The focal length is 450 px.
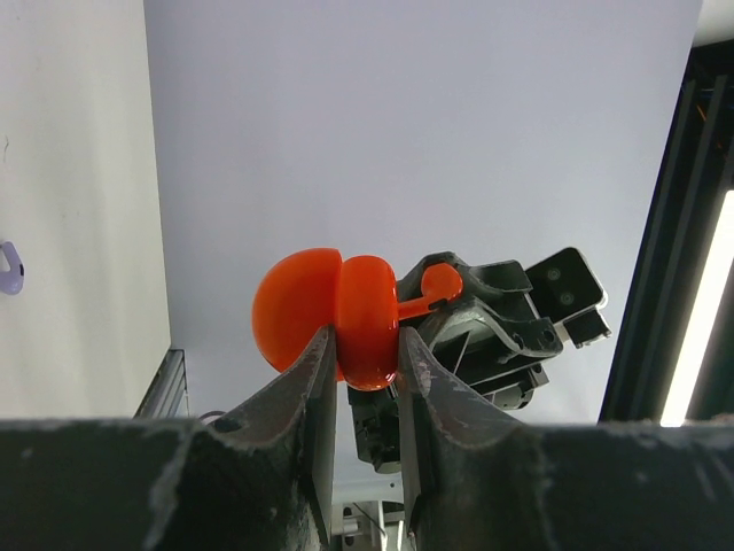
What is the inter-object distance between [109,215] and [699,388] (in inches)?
95.03

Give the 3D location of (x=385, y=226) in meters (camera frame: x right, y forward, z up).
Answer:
(0.020, 0.791, 0.084)

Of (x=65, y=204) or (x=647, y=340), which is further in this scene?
(x=647, y=340)

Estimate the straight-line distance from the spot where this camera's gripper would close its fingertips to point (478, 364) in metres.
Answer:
0.111

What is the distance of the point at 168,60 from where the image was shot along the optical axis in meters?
0.648

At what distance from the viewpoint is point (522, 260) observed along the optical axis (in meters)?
0.867

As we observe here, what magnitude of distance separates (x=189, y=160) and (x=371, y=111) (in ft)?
0.976

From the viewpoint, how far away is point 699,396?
79.77 inches

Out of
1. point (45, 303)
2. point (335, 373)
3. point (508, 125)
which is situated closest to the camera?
point (335, 373)

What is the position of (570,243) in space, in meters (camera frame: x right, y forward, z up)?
(0.387, 0.879, 0.060)

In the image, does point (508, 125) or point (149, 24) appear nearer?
point (149, 24)

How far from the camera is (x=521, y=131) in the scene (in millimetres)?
790

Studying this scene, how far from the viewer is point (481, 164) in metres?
0.793

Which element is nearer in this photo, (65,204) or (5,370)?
(5,370)

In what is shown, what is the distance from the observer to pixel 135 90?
0.534 metres

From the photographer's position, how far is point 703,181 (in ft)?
6.572

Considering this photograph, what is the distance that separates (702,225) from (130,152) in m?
2.399

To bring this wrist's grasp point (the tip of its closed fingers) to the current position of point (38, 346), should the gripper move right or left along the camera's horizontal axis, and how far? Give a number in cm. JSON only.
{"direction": "left", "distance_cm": 23.5}

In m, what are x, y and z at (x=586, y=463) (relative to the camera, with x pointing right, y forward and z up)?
(0.016, 0.033, -0.014)

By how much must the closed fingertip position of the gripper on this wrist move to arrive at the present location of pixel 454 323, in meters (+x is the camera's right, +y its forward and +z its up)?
(0.034, 0.026, 0.000)

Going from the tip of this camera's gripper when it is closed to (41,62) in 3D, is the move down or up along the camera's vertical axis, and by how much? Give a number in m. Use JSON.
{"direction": "up", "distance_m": 0.171}

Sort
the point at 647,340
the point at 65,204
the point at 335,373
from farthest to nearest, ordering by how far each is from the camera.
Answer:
the point at 647,340 > the point at 65,204 > the point at 335,373

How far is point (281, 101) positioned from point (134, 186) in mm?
273

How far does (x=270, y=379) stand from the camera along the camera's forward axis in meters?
0.834

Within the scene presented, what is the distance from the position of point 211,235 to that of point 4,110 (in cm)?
46.5

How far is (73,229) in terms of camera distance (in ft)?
1.212

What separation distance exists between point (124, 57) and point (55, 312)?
314mm
